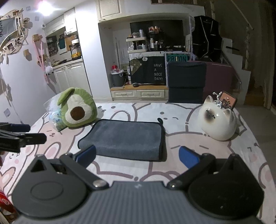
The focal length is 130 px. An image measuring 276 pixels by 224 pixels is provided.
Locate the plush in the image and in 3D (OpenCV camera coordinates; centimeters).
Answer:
(77, 108), at (-27.0, -3.7, 53.2)

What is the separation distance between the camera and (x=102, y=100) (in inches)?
98.84

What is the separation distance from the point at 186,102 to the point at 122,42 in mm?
1769

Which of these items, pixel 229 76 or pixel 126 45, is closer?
pixel 229 76

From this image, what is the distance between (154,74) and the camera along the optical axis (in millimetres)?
2076

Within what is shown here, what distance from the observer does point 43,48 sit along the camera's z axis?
0.85 meters

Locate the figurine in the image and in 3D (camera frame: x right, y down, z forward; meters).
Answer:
[218,121], at (0.271, 0.015, 0.375)

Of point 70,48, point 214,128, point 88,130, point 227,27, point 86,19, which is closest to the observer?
point 214,128

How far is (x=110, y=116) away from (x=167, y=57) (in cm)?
163.8

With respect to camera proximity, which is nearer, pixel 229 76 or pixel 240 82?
pixel 229 76

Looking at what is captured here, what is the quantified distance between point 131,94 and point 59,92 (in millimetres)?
1321

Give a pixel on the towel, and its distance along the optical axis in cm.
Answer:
(124,139), 45.3 cm

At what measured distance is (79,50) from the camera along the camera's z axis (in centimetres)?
211.9

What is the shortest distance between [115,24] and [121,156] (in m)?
2.44

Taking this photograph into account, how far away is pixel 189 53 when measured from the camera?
1.72m

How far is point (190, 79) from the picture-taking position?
3.671ft

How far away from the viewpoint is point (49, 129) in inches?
22.50

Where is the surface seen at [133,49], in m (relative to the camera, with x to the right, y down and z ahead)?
(-0.080, -1.123, 1.922)

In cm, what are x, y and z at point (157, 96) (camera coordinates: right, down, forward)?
(33.3, -35.6, 220.4)

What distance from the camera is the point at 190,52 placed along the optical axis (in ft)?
5.58
